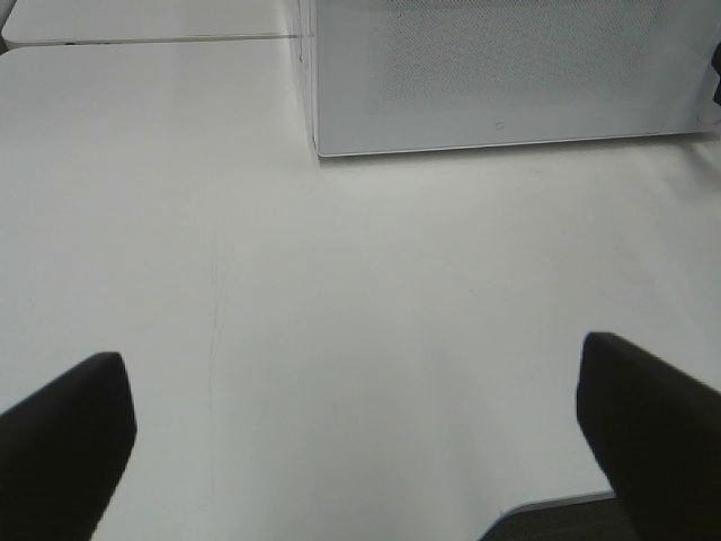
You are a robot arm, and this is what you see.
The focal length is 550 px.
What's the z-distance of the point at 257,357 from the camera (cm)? 39.9 centimeters
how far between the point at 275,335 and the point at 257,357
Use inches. 0.9 inches
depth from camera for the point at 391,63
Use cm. 44.8 centimeters
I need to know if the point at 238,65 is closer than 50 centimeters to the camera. no
